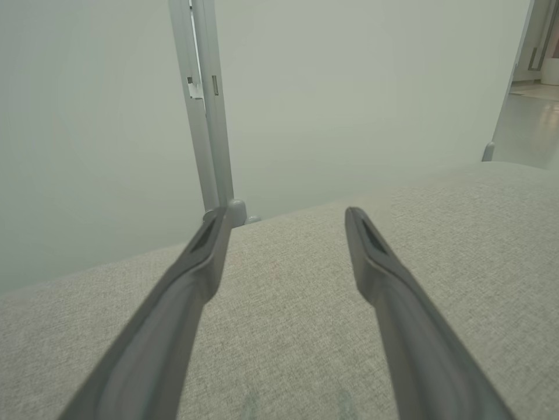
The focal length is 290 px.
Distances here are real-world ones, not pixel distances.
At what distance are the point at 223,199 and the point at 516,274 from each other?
520mm

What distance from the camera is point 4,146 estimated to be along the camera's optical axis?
1.350ft

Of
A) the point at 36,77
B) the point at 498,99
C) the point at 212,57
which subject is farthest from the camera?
the point at 498,99

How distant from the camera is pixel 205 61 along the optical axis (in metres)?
0.495

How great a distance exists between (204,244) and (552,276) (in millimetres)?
281

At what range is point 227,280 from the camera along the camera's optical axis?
0.237 m

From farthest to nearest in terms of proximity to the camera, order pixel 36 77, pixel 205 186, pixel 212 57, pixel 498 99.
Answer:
pixel 498 99 > pixel 205 186 > pixel 212 57 > pixel 36 77

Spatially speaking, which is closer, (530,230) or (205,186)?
(530,230)

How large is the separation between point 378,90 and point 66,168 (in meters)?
0.679

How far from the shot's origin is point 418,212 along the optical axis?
1.070ft

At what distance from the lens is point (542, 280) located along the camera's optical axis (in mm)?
219

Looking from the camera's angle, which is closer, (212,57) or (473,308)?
(473,308)

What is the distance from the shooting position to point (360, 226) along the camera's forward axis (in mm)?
95

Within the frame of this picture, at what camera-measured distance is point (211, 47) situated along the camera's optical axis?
49.0 cm

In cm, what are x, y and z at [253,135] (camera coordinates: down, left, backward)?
(-16.0, 5.4, -60.0)

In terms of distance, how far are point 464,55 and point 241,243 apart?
86.6cm

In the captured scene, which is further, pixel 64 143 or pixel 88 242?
pixel 88 242

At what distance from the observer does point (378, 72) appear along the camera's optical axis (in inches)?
26.23

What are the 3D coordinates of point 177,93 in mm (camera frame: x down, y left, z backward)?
(-205, 176, -489)

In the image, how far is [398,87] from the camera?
2.338 feet

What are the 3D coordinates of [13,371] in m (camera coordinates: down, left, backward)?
(0.100, 0.165, -0.171)

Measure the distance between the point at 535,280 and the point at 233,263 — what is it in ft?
0.805

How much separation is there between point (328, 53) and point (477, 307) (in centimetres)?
56.0
